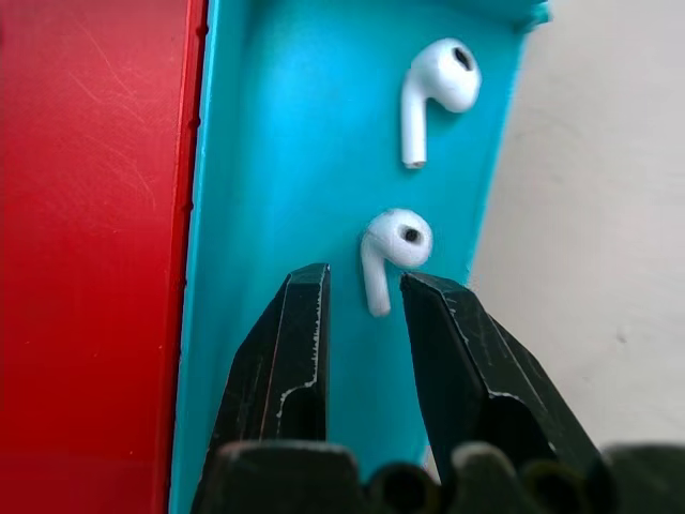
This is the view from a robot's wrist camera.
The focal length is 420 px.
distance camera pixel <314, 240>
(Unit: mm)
Around 116 millimeters.

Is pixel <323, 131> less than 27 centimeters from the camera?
yes

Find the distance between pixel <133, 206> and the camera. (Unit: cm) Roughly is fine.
Depth: 10 centimeters.

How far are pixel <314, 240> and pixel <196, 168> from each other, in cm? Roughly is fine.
I'd say 4 centimeters.

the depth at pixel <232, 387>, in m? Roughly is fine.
0.06 meters from the camera.

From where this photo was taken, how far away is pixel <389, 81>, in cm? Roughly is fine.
11 centimeters.

